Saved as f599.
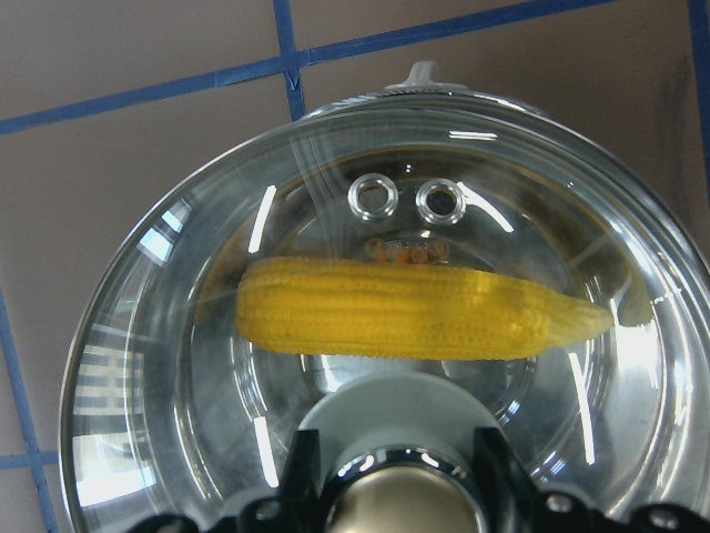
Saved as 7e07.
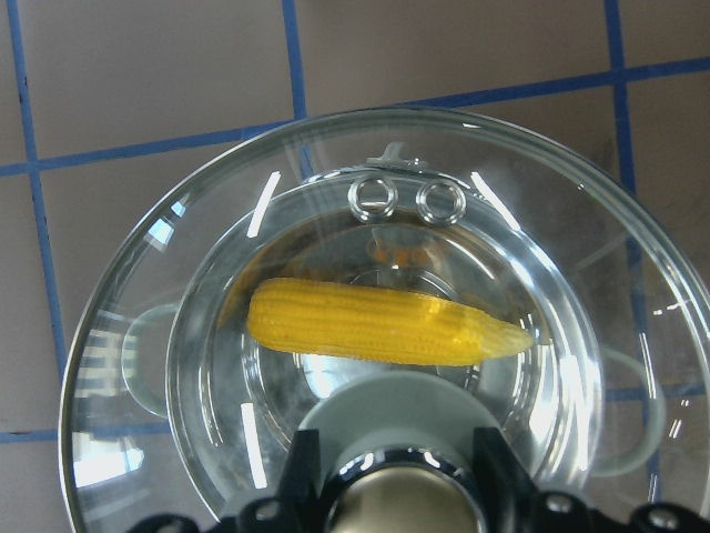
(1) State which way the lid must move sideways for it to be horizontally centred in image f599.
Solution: right
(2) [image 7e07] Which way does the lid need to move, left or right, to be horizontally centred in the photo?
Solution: left
